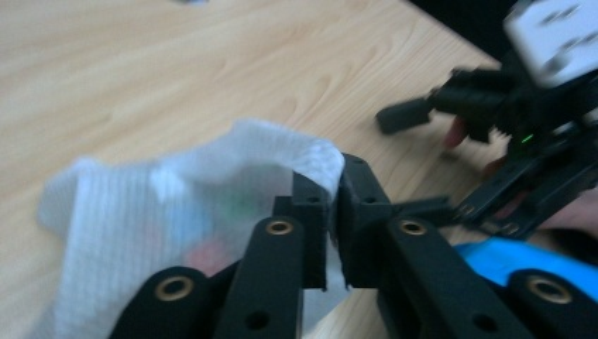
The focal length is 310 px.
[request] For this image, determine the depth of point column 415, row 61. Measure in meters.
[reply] 0.328
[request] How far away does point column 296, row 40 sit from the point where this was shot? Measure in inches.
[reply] 11.5
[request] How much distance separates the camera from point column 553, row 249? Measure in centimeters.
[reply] 22.9
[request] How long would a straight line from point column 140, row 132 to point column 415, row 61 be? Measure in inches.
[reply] 11.0
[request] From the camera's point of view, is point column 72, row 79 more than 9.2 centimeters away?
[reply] yep
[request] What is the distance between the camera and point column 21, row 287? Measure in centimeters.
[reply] 13.6
